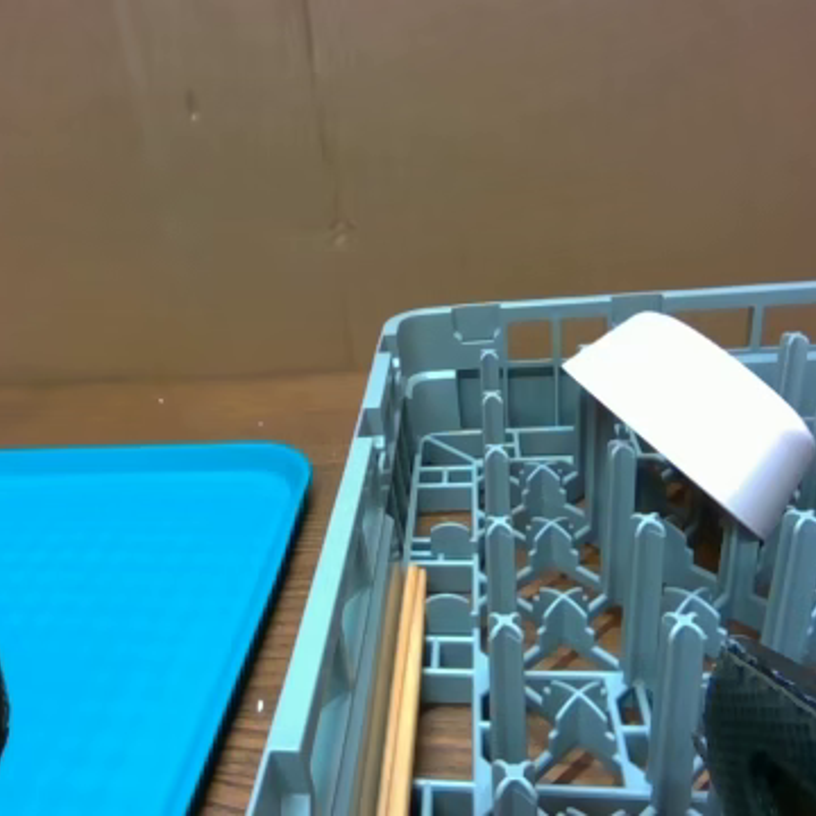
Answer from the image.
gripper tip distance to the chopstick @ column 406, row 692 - 21 centimeters
